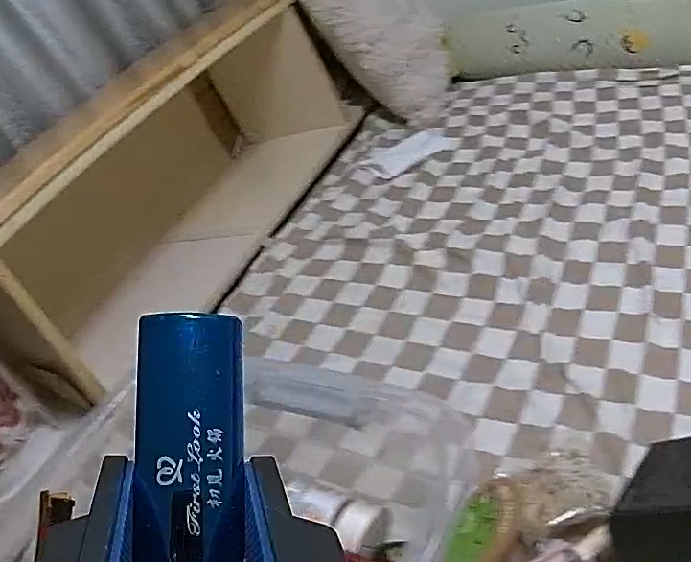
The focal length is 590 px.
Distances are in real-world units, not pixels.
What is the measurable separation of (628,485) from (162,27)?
1.13 m

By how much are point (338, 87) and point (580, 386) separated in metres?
0.75

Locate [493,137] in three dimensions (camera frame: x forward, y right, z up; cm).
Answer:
(93.3, 24.9, 23.1)

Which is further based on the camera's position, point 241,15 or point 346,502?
point 241,15

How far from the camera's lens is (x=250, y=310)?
0.78m

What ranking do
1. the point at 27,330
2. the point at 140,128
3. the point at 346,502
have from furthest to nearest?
1. the point at 140,128
2. the point at 27,330
3. the point at 346,502

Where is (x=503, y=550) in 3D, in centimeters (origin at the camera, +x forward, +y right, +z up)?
(38.2, 12.2, -18.4)

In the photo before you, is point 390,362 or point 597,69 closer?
point 390,362

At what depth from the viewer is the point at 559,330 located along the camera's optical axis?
602 mm

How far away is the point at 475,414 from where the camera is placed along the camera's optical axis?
22.03 inches

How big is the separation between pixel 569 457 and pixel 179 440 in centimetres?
44.7

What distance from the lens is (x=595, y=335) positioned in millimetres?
577

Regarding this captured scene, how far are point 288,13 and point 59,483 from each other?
87.3 centimetres

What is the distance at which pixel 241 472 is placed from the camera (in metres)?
0.11

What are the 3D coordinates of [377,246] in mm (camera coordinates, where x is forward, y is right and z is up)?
(801, 43, 46)

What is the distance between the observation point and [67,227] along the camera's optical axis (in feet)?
2.86

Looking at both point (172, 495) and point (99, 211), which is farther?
point (99, 211)

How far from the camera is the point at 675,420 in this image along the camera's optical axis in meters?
0.47

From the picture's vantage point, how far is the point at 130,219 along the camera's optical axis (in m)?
0.98

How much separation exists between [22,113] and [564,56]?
97.5 centimetres

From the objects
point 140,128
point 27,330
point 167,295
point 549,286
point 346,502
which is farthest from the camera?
point 140,128

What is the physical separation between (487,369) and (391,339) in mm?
122

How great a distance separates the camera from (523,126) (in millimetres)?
927
